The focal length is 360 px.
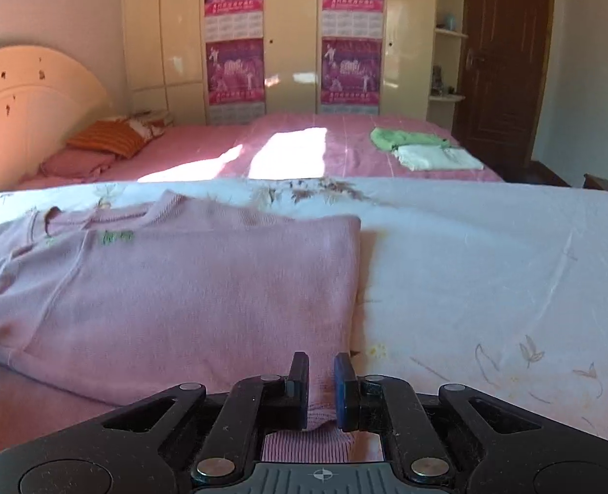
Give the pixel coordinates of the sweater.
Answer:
(177, 298)

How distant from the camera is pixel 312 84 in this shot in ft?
7.149

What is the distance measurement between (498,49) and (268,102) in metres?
1.868

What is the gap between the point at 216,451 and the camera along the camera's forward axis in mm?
60

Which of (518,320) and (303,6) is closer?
(518,320)

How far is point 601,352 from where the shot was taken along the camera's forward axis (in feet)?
0.563

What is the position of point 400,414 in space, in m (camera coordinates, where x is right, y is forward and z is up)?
(0.021, 0.072, -0.037)

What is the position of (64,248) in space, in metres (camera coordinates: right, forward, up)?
(-0.222, 0.285, 0.003)

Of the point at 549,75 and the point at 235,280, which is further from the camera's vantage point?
the point at 549,75

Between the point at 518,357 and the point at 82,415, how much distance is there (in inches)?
9.88

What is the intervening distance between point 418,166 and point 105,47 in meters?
2.023

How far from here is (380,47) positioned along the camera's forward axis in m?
2.030

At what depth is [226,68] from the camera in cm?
212.6

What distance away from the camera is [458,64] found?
238.3cm

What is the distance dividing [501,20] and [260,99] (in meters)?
1.987

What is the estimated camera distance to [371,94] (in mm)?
2198

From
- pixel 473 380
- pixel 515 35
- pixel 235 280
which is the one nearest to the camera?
pixel 473 380

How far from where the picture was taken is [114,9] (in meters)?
1.755
